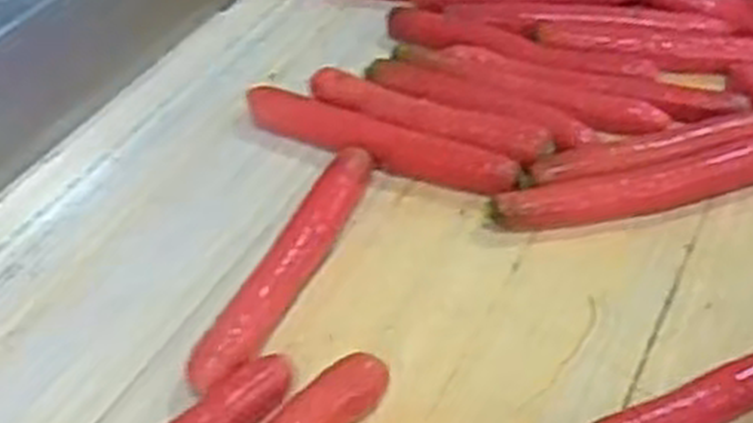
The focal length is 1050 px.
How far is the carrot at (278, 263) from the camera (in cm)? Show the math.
Edges: (368, 154), (195, 393)
True span ≈ 20.9 cm
Span in pixels = sqrt((368 - 195)^2 + (393 - 154)^2) = 295 px
Depth = focal length * true span / span in pixels = 1050 * 20.9 / 295 = 74.4 cm
